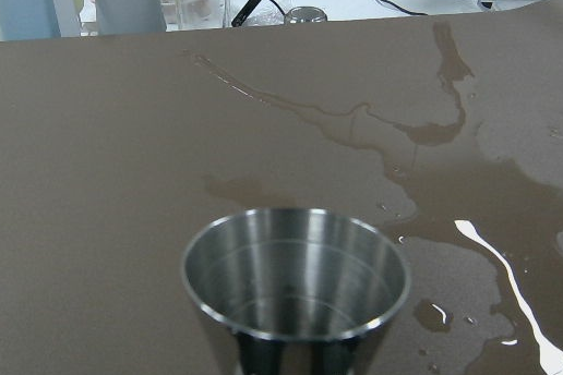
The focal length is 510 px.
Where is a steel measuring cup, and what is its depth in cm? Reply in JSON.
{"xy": [296, 312], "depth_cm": 20.5}
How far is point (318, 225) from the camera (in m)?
0.206
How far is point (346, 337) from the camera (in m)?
0.151
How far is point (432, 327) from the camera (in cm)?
22.7
